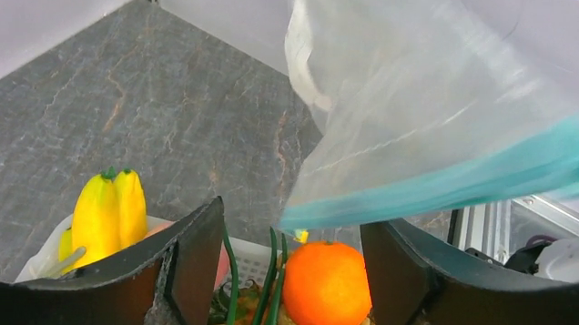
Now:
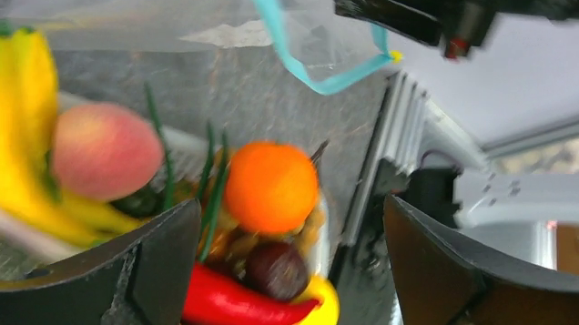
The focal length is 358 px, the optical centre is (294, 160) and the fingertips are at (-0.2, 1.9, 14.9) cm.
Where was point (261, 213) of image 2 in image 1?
[314, 313]
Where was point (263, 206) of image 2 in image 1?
[315, 305]
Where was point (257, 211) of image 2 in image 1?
[309, 311]
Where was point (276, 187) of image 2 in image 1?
[328, 285]
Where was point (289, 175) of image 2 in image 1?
[339, 272]
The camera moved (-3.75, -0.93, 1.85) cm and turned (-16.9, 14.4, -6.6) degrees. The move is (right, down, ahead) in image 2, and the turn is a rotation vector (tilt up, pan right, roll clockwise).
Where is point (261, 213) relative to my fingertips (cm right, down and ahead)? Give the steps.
In image 1: (314, 313)
Lens distortion: small
Without the rotation = (314, 313) rotated by (16.9, -14.4, 6.6) degrees = (214, 197)
Parallax in x = 214 - 261 = -47 px
Pixels from centre = 214 - 294 = -80 px
Depth = (focal length * move right - pixels from centre * move ahead) / parallax = (358 * (-3.75) - (-80) * 1.85) / (-47) = (-1342.5 - (-148)) / (-47) = -1194.5 / (-47) = 25.4 cm
Right of the camera = (x - centre x) * depth / focal length = (261 - 294) * 25.4 / 358 = -2.3 cm
Down from the camera = (y - centre y) * depth / focal length = (213 - 160) * 25.4 / 358 = 3.8 cm
Offset = (right, down, depth) - fingertips = (-2.3, 3.8, 25.4) - (-0.2, 1.9, 14.9) = (-2.1, 1.9, 10.5) cm
Between the fingers? no
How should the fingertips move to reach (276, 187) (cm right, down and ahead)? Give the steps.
In image 1: (328, 285)
Lens distortion: small
Without the rotation = (328, 285) rotated by (16.9, -14.4, 6.6) degrees = (230, 173)
Parallax in x = 230 - 276 = -46 px
Pixels from centre = 230 - 294 = -64 px
Depth = (focal length * move right - pixels from centre * move ahead) / parallax = (358 * (-3.75) - (-64) * 1.85) / (-46) = (-1342.5 - (-118.4)) / (-46) = -1224.1 / (-46) = 26.6 cm
Right of the camera = (x - centre x) * depth / focal length = (276 - 294) * 26.6 / 358 = -1.3 cm
Down from the camera = (y - centre y) * depth / focal length = (187 - 160) * 26.6 / 358 = 2.0 cm
Offset = (right, down, depth) - fingertips = (-1.3, 2.0, 26.6) - (-0.2, 1.9, 14.9) = (-1.1, 0.1, 11.7) cm
Between the fingers? no
